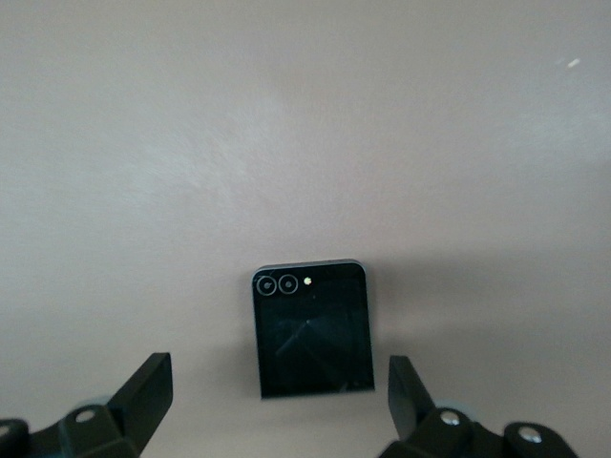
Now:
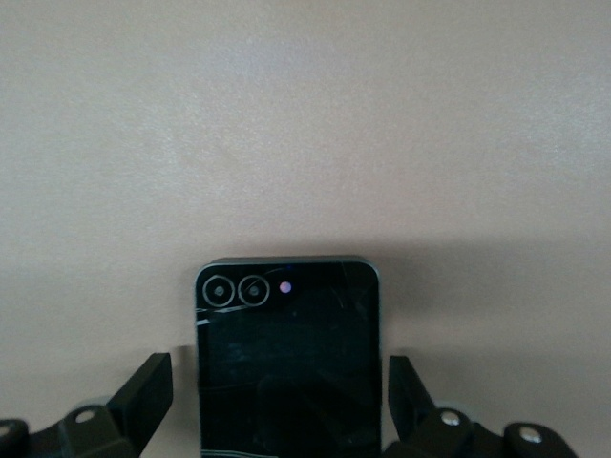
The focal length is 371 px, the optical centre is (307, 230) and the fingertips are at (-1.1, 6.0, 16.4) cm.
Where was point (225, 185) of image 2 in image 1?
[265, 219]
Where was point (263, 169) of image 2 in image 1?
[288, 206]
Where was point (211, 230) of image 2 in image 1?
[257, 248]
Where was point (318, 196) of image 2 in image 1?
[327, 220]
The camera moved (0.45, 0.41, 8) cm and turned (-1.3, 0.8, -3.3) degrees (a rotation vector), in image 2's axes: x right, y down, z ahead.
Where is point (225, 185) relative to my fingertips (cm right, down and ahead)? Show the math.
Match in image 1: (265, 219)
Lens distortion: small
Without the rotation = (265, 219) rotated by (1.3, -0.8, 3.3) degrees = (261, 208)
Shift in x = 261 - 225 = 36 px
Pixels from centre = 261 - 307 = -46 px
Depth = (focal length × move right - pixels from centre × move ahead) / shift = (371 × 0.45 - (-46) × 8) / 36 = (166.95 - (-368)) / 36 = 534.95 / 36 = 14.9 cm
Right of the camera = (x - centre x) × depth / focal length = (225 - 307) × 14.9 / 371 = -3.3 cm
Down from the camera = (y - centre y) × depth / focal length = (185 - 230) × 14.9 / 371 = -1.8 cm
From the fingertips = (right, down, depth) - fingertips = (-3.3, -1.8, 14.9) - (-1.1, 6.0, 16.4) = (-2.2, -7.8, -1.5) cm
Would closing now pinch that exact spot? no
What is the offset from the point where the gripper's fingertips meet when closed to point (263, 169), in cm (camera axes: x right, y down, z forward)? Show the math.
Match in image 1: (288, 206)
Lens distortion: small
Without the rotation = (288, 206) rotated by (1.3, -0.8, 3.3) degrees = (284, 196)
Shift in y = 196 - 169 = 27 px
Pixels from centre = 196 - 230 = -34 px
Depth = (focal length × move down - pixels from centre × move ahead) / shift = (371 × 0.41 - (-34) × 8) / 27 = (152.11 - (-272)) / 27 = 424.11 / 27 = 15.7 cm
Right of the camera = (x - centre x) × depth / focal length = (263 - 307) × 15.7 / 371 = -1.9 cm
Down from the camera = (y - centre y) × depth / focal length = (169 - 230) × 15.7 / 371 = -2.6 cm
From the fingertips = (right, down, depth) - fingertips = (-1.9, -2.6, 15.7) - (-1.1, 6.0, 16.4) = (-0.8, -8.6, -0.7) cm
Would closing now pinch that exact spot? no
